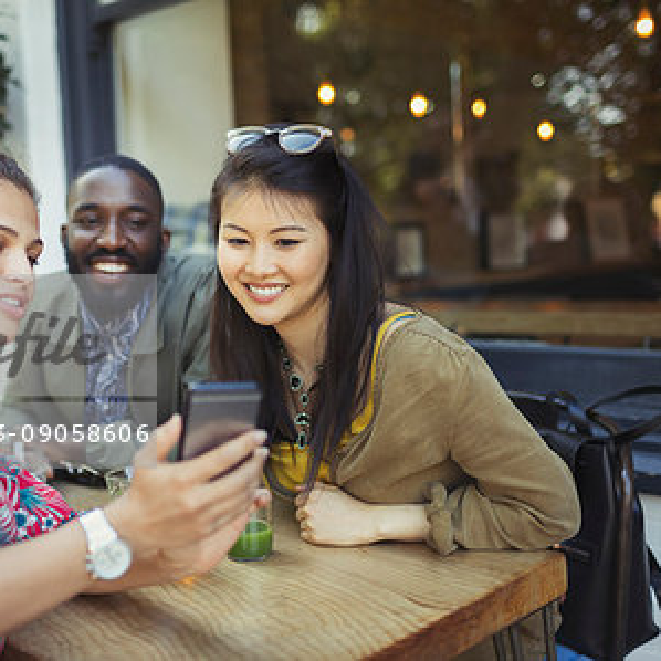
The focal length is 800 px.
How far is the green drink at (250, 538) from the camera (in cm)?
136.5
